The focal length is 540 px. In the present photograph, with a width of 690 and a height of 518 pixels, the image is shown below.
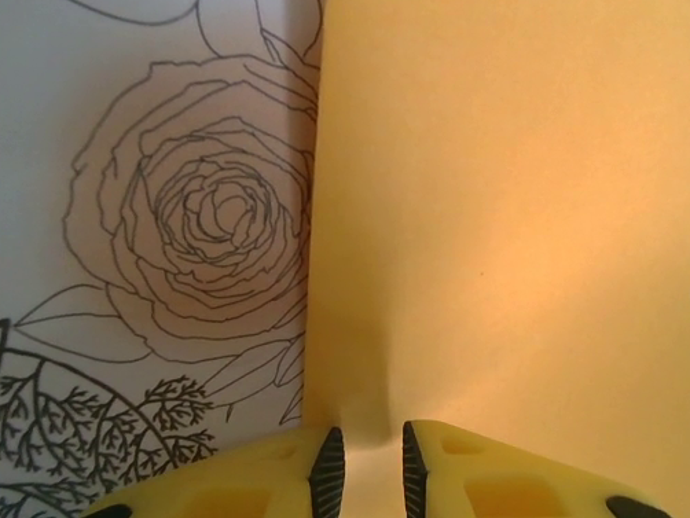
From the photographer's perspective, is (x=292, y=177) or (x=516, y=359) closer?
(x=292, y=177)

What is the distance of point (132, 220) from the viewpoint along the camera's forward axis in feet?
0.211

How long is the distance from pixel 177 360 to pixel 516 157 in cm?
6.1

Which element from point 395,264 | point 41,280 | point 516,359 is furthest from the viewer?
point 516,359

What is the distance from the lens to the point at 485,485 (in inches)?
2.77

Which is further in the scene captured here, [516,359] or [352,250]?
[516,359]

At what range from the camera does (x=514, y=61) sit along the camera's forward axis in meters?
0.079

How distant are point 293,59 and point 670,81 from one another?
2.99 inches

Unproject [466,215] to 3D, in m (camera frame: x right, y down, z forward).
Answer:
(0.020, -0.007, 0.086)

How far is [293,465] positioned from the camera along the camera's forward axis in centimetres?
7.4

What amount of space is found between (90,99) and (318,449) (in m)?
0.054

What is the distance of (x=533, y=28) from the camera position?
0.256 ft

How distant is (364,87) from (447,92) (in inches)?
0.52

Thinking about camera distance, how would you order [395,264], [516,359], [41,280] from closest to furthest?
[41,280] < [395,264] < [516,359]

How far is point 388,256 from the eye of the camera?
8.2 cm

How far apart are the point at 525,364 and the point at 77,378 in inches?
3.21

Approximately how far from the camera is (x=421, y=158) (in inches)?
3.09

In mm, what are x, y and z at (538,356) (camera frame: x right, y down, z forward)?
(40, 20, 110)

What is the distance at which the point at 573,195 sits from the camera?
3.85 inches

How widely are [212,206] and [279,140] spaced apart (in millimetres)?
12

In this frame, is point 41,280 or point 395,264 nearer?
point 41,280

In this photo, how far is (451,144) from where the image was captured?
8.0 cm

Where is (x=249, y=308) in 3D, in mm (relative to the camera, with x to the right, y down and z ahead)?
(-13, 7, 76)
